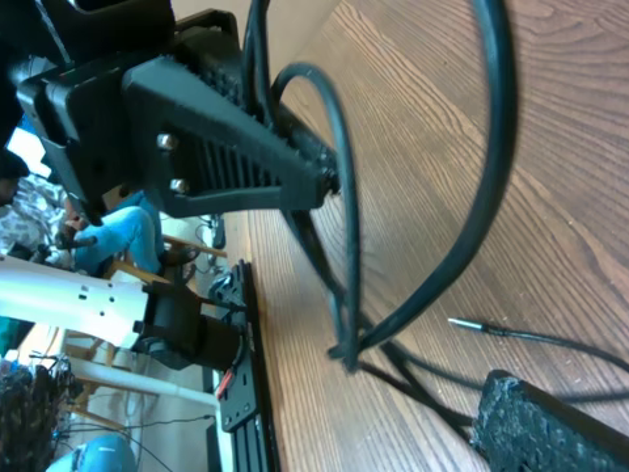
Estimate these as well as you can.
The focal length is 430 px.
camera distance: point (600, 243) less than point (81, 140)? Yes or no? No.
Tell me how far into the scene point (212, 295) sits, measured from the camera. [millimetres] 652 mm.
Please tell me the depth of point (498, 256) as seen from the camera. [millimetres] 373 mm.
Is it point (106, 28) or point (45, 306) that's closer to the camera? Point (106, 28).
How far off is point (439, 257) from point (212, 295)? [millimetres] 370 mm.
How far apart are point (81, 140) and point (106, 28) in real space, point to point? [millimetres] 45 mm.
How far from point (498, 256) is point (45, 306)? [millimetres] 434 mm.
Tell me if point (439, 257) is beyond 900 mm from the camera. Yes or no? No.
